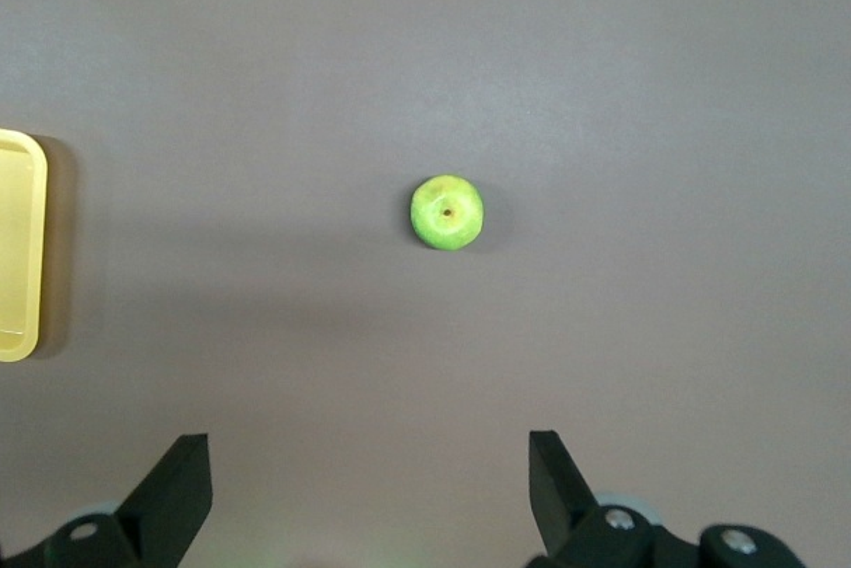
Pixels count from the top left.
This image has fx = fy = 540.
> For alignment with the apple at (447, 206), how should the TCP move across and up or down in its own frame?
5.8 cm right, then 5.3 cm up
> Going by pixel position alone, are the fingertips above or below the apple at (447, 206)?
below
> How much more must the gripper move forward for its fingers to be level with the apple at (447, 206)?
40.0 cm
